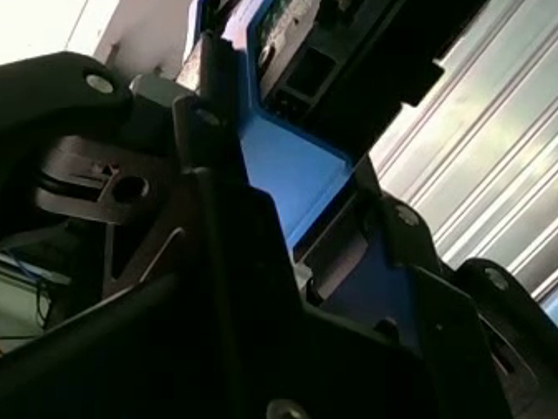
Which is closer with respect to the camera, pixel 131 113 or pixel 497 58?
pixel 131 113

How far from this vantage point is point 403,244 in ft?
0.397

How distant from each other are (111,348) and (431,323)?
4.7cm

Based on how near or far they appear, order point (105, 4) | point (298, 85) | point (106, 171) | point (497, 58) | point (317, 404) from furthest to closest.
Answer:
1. point (497, 58)
2. point (105, 4)
3. point (298, 85)
4. point (106, 171)
5. point (317, 404)

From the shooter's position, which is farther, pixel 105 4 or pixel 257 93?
pixel 105 4

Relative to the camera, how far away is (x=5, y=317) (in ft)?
4.816

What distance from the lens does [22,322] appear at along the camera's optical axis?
4.822ft

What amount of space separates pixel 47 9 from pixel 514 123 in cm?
35.3

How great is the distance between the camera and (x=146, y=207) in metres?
0.112

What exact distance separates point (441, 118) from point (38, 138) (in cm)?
44.0

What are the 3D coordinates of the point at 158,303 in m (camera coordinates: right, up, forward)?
(-0.015, -0.012, 0.082)

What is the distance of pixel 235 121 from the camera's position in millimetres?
122

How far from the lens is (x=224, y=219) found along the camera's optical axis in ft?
0.294

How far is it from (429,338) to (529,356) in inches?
1.09

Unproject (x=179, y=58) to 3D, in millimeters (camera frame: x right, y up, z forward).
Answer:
(-70, 105, 448)

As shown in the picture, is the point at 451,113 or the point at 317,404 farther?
the point at 451,113

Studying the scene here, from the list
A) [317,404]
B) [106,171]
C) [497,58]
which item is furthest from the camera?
[497,58]

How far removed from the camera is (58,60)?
0.105 metres

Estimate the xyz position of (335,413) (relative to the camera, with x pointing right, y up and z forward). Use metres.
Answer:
(0.006, -0.023, 0.076)

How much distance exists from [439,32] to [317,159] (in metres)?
0.034

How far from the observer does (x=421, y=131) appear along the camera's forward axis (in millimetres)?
506

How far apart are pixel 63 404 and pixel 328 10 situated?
3.35 inches

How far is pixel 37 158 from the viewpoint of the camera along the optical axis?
10.0cm
